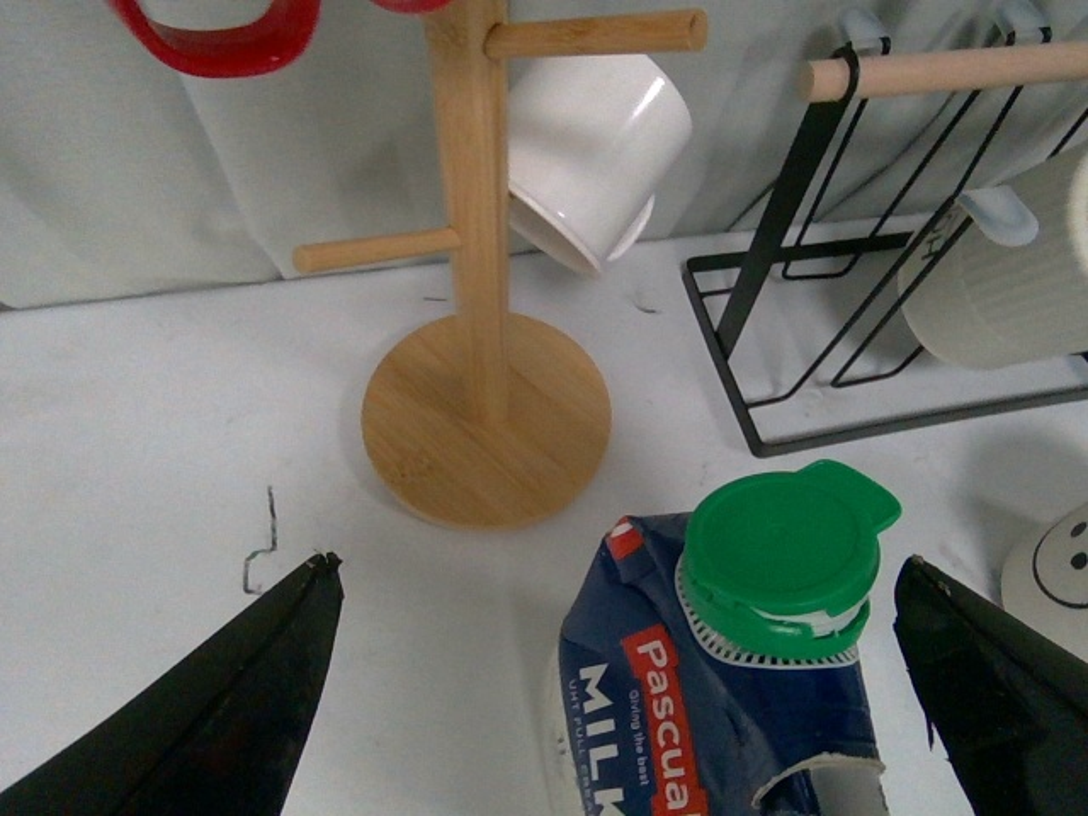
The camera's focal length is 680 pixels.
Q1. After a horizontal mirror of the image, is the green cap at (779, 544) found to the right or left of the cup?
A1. Left

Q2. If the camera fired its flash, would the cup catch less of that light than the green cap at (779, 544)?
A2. Yes

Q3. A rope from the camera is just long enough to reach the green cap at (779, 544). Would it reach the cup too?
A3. No

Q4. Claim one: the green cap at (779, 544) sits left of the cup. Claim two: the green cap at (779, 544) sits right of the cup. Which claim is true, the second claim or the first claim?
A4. The second claim

